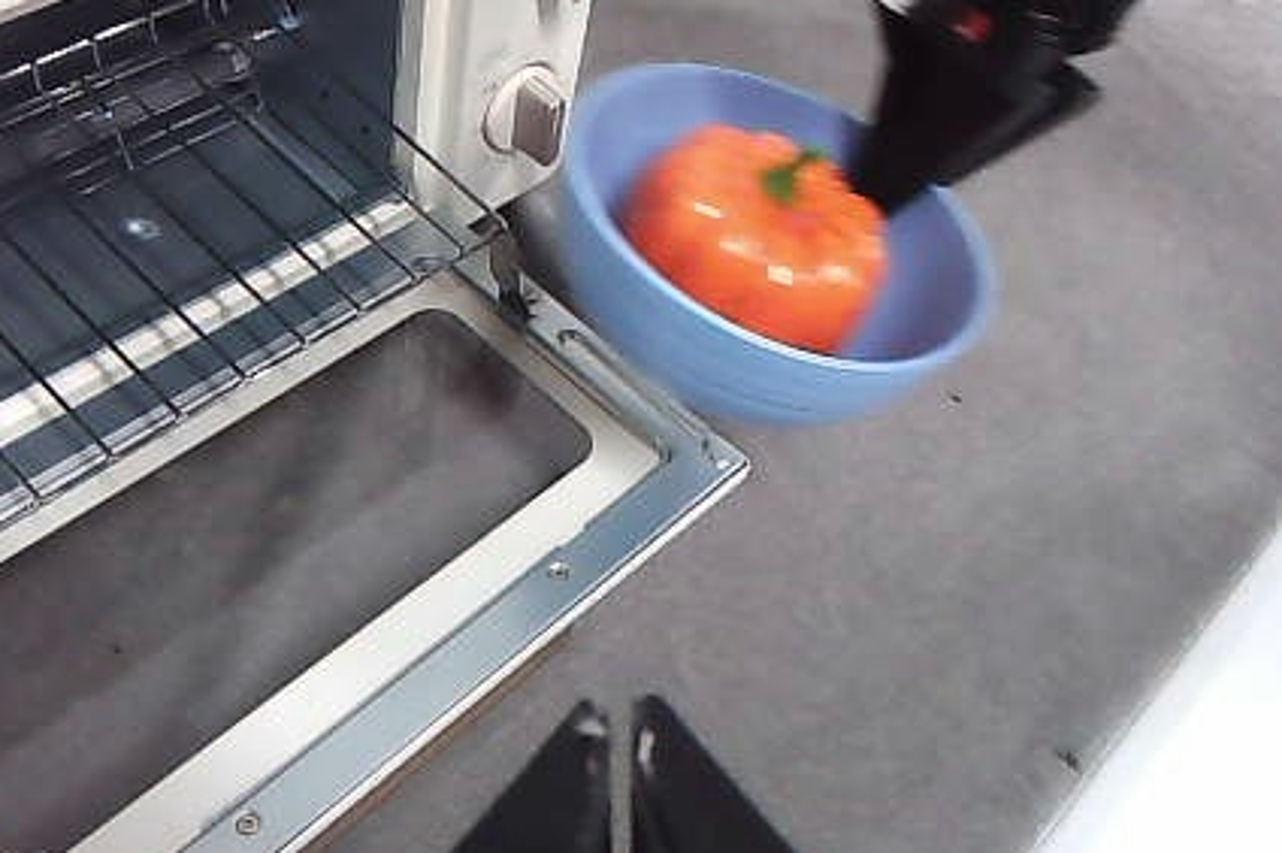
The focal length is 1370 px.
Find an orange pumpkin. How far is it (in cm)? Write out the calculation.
Location: (742, 216)
Endpoints: (649, 173), (876, 287)
Span in the image = sqrt((876 - 649)^2 + (287 - 173)^2) = 254 px
True span ≈ 8.8 cm
Distance = focal length * true span / span in the image = 1370 * 8.8 / 254 = 47.5 cm
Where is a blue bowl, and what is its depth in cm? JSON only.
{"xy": [932, 307], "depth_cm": 48.7}
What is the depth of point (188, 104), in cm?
51.4
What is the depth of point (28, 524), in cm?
45.1
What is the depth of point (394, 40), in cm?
45.7
